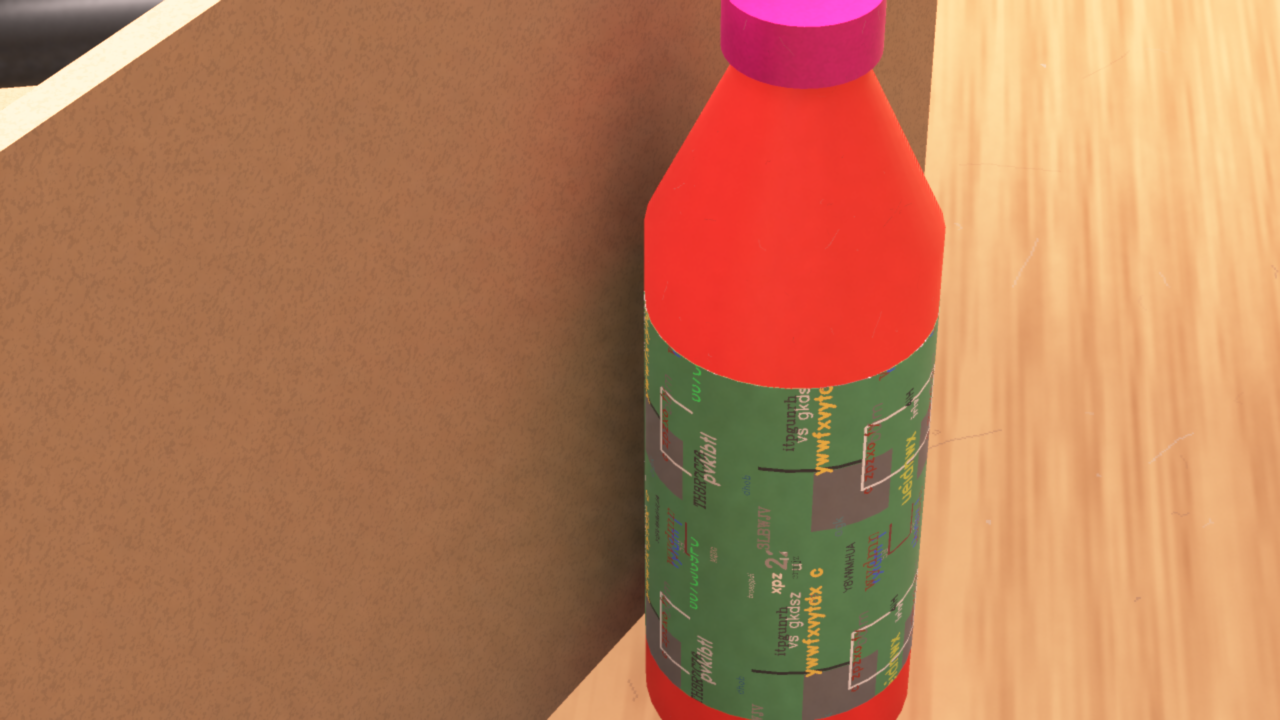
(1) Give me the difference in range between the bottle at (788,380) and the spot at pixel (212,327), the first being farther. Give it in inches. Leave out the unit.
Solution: 3.2
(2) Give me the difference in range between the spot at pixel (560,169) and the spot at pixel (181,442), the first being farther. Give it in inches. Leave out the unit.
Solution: 3.0
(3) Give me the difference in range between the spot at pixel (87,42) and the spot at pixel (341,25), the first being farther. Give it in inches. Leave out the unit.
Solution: 5.3
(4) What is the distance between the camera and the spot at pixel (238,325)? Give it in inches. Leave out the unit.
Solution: 17.3
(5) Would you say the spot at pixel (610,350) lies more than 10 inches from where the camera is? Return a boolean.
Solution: True
